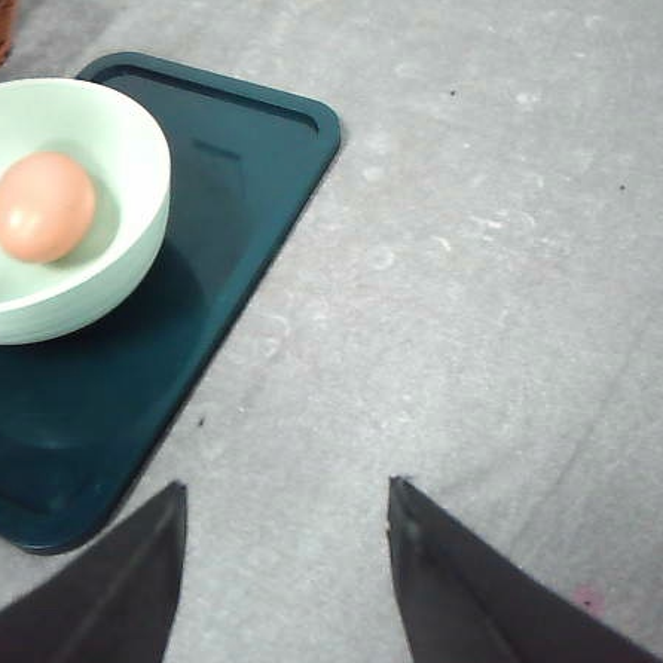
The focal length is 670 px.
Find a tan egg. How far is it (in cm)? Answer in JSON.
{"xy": [42, 204], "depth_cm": 29.5}
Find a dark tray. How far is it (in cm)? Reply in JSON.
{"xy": [31, 437], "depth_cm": 27.7}
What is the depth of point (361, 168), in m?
0.355
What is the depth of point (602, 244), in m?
0.320
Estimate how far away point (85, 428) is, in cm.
27.8
